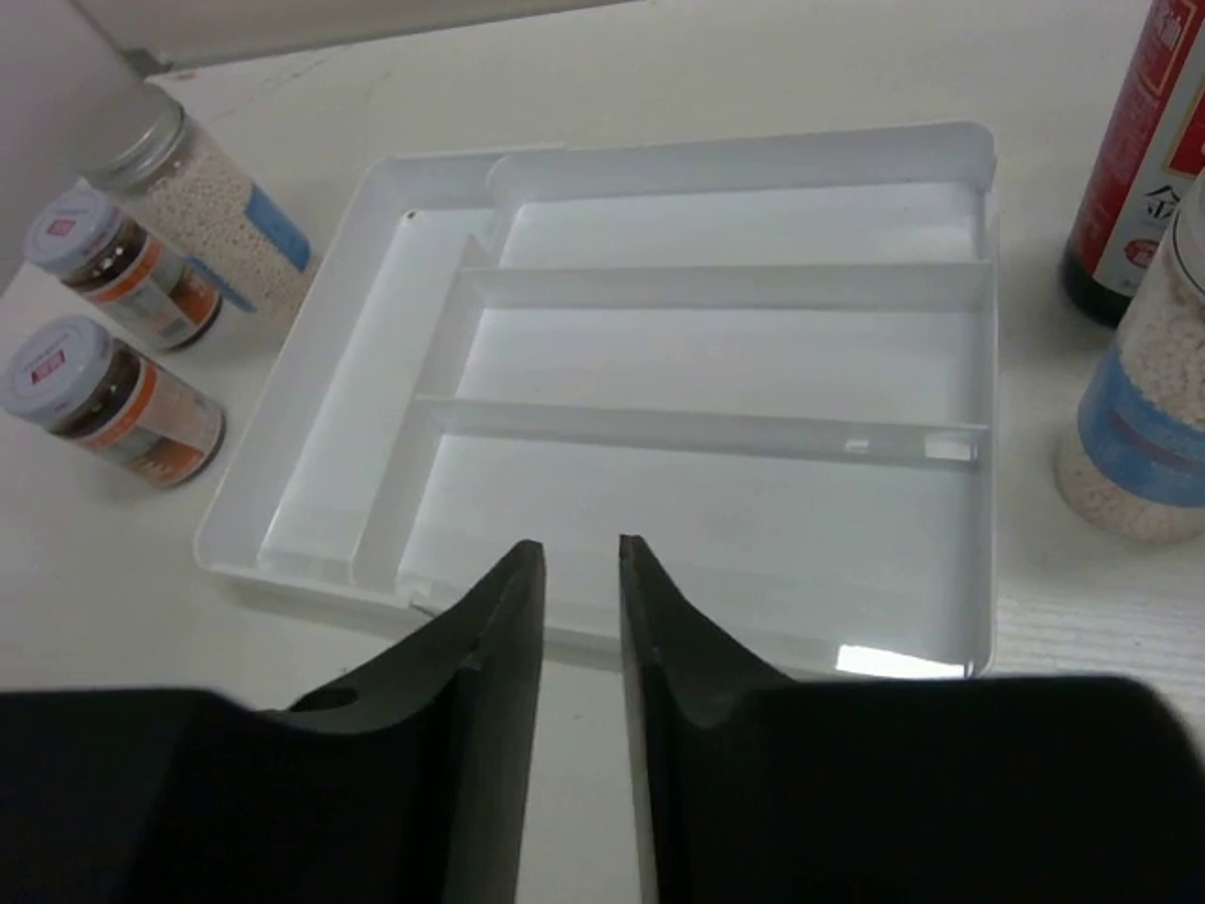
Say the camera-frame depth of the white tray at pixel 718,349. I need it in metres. 0.370 m
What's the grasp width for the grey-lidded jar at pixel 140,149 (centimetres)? 5.2 cm
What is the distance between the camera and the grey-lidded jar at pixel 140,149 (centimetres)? 34.3 cm
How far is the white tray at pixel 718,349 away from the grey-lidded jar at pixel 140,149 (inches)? 11.4 in
